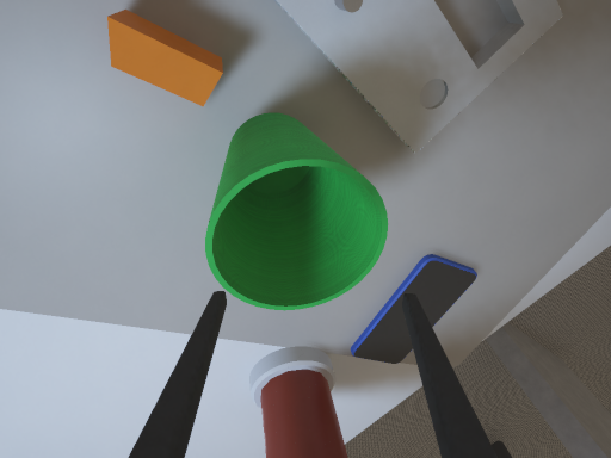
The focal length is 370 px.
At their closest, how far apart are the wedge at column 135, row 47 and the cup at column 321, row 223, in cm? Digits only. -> 2.4
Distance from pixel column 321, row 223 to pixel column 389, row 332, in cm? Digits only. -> 20.0
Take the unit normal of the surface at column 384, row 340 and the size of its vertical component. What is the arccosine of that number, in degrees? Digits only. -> 0
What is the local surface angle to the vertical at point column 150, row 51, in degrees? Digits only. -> 37
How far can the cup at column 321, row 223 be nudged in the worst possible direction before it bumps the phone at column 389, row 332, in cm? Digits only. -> 14.0
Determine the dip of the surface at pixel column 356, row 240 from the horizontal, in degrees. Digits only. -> 83
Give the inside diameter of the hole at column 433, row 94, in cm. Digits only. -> 1.9
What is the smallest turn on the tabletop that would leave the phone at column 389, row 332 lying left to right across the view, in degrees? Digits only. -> 62
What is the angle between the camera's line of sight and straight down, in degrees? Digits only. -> 36
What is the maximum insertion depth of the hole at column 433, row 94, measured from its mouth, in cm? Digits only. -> 0.4
